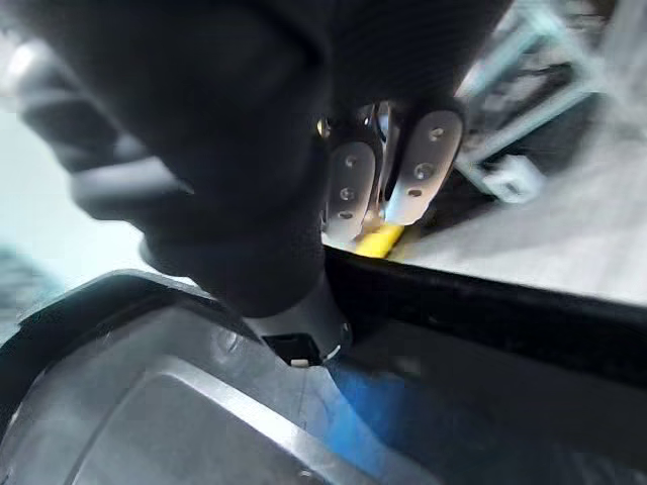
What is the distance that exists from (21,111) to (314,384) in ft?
0.417

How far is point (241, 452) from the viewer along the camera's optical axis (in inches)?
5.21

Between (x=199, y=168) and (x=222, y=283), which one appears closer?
(x=199, y=168)

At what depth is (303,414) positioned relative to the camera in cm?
12.7

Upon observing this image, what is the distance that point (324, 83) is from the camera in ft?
0.152

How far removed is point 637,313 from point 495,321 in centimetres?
3.8

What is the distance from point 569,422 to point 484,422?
22 mm

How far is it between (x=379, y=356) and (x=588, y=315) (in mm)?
62

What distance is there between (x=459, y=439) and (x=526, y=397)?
2.4cm

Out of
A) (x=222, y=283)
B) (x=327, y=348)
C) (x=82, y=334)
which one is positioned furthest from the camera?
(x=82, y=334)

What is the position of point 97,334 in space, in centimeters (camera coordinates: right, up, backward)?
(-15.2, -5.6, -21.3)

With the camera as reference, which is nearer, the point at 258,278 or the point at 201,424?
the point at 258,278

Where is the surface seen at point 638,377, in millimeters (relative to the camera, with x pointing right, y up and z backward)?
(85, -32, -78)

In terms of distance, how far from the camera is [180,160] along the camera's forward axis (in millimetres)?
45

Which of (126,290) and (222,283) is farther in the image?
(126,290)

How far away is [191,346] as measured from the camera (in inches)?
7.35

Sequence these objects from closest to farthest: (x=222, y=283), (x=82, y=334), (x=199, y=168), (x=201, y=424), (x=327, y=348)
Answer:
(x=199, y=168) < (x=222, y=283) < (x=327, y=348) < (x=201, y=424) < (x=82, y=334)

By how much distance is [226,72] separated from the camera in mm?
37

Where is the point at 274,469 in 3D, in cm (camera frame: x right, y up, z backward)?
(-1.6, -8.4, -12.0)

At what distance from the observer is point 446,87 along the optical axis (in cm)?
6.5

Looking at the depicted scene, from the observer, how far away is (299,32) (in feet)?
0.127

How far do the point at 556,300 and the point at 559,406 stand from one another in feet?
0.100

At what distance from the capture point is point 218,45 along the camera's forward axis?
0.035m
